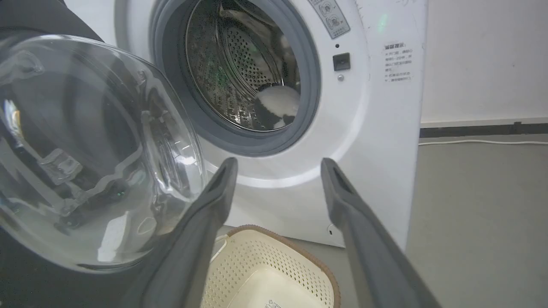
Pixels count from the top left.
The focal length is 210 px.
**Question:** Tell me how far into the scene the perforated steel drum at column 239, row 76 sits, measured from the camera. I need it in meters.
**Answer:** 0.748 m

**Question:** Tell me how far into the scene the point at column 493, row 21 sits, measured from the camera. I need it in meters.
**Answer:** 0.555 m

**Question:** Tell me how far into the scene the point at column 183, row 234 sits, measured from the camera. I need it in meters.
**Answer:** 0.068 m

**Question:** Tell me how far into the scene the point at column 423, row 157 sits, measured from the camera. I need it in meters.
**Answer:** 0.745 m

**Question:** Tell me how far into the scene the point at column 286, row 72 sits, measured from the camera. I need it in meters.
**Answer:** 0.728 m

